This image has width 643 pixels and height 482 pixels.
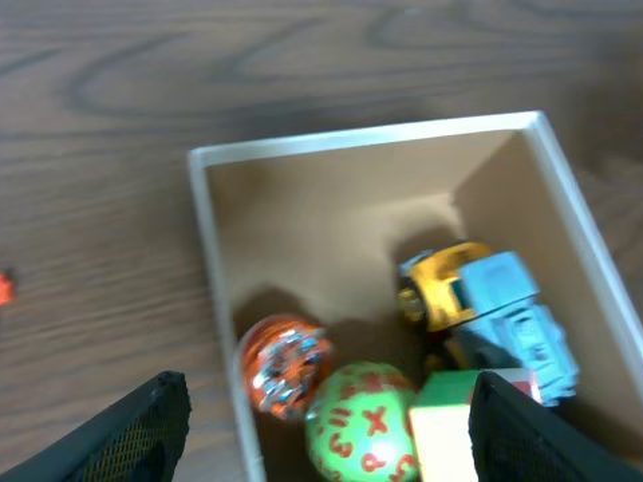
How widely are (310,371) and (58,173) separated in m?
0.204

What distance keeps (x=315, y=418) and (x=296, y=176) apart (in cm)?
12.2

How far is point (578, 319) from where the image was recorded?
0.746 ft

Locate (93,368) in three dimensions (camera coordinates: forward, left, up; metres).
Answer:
(0.244, 0.129, -0.072)

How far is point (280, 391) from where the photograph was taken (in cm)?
22.0

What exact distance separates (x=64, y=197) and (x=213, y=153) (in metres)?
0.139

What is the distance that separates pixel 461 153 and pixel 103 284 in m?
0.229

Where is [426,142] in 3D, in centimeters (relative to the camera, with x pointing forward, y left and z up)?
(23.7, -5.7, 5.4)

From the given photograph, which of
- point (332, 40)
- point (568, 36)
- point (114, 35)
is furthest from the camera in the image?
point (568, 36)

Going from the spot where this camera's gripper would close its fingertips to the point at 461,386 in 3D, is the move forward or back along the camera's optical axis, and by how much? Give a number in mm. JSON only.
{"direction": "forward", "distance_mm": 105}

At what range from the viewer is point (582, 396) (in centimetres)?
23.4

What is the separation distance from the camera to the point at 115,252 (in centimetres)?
26.8

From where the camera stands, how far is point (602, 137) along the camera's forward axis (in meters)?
0.385

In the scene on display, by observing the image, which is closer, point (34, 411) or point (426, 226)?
point (34, 411)

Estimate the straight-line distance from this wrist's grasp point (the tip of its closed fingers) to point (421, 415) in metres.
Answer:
0.105

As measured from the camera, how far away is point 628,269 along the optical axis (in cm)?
34.1

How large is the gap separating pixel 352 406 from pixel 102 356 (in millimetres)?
148

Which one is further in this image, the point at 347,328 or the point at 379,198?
the point at 379,198

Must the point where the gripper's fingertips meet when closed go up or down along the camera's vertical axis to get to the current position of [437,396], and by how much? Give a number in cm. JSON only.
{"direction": "down", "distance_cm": 3.5}

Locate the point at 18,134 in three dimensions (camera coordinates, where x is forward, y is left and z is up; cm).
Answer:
(28.2, 19.8, 7.0)

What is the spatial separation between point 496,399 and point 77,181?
0.282 m

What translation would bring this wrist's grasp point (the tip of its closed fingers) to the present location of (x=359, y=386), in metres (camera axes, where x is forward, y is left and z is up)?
(0.108, -0.019, -0.034)

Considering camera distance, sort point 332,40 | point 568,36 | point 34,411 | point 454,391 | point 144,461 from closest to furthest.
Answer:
point 144,461
point 454,391
point 34,411
point 332,40
point 568,36

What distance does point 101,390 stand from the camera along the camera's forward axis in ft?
0.791

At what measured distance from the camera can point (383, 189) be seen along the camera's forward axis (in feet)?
0.938

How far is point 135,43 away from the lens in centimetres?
32.3

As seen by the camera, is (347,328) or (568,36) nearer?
(347,328)
